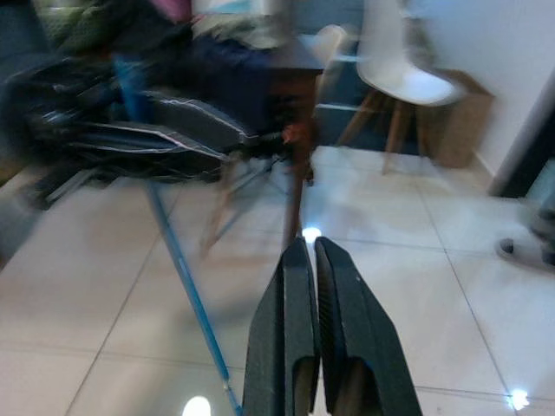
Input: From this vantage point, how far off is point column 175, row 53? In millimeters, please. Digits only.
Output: 730
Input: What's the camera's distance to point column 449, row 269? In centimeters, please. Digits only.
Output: 118.2
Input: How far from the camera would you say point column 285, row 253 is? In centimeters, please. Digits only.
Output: 9.4
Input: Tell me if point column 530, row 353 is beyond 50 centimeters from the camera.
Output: Yes.
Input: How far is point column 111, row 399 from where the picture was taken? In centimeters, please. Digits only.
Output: 81.3
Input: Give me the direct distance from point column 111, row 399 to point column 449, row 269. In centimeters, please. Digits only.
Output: 107.1
